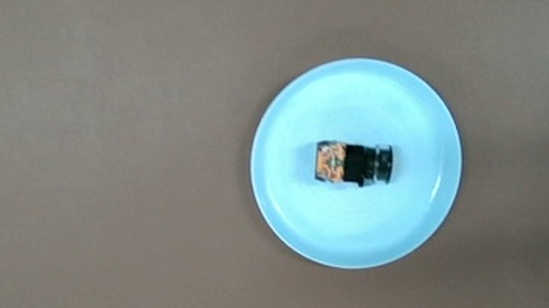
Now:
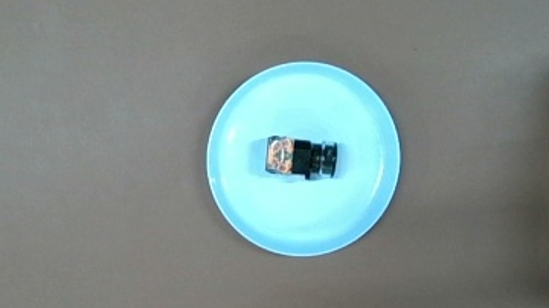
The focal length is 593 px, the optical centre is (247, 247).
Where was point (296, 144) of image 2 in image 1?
[348, 149]
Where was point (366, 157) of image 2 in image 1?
[424, 160]
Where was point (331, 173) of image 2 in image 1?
[386, 178]
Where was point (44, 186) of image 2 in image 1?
[80, 201]
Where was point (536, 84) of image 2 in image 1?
out of view
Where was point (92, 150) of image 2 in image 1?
[128, 161]
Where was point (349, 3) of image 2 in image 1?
out of view
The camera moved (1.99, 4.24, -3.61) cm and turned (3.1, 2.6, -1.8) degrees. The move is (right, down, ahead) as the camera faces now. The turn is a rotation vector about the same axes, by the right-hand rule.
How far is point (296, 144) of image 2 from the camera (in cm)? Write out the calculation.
Same point in image 1: (348, 149)
Lens distortion: small
Corrected for the turn = (348, 149) rotated by (-3.1, -2.6, 1.8) degrees = (322, 185)
Disparity in y = 185 - 144 = 41 px
Pixels from centre = 185 - 247 = -62 px
Depth = (focal length * move down - pixels from centre * move ahead) / disparity = (593 * 4.24 - (-62) * (-3.61)) / 41 = (2514.32 - 223.82) / 41 = 2290.5 / 41 = 55.9 cm
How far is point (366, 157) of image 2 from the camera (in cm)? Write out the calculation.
Same point in image 1: (424, 160)
Lens distortion: small
Corrected for the turn = (424, 160) rotated by (-3.1, -2.6, 1.8) degrees = (396, 198)
Disparity in y = 198 - 157 = 41 px
Pixels from centre = 198 - 247 = -49 px
Depth = (focal length * move down - pixels from centre * move ahead) / disparity = (593 * 4.24 - (-49) * (-3.61)) / 41 = (2514.32 - 176.89) / 41 = 2337.43 / 41 = 57.0 cm
